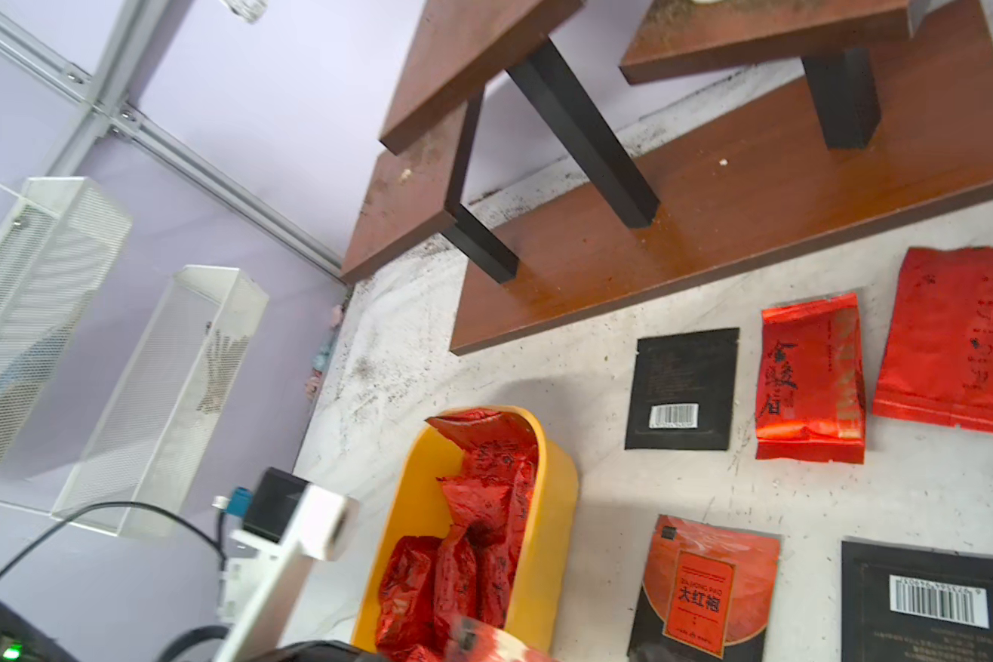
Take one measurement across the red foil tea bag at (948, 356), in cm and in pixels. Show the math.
Physical size ≈ 9.8 cm
Edges: (937, 424), (966, 248)
Size in pixels = √((966 - 937)² + (424 - 248)²) = 178 px
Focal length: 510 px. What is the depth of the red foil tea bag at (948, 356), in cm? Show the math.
Distance from the camera = focal length · physical size / size in pixels = 510 · 9.8 / 178 = 28.1 cm
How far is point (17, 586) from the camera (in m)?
0.59
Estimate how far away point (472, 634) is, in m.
0.25
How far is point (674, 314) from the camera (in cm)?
41.0
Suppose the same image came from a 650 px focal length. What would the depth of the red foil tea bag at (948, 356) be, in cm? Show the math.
Distance from the camera = focal length · physical size / size in pixels = 650 · 9.8 / 178 = 35.8 cm
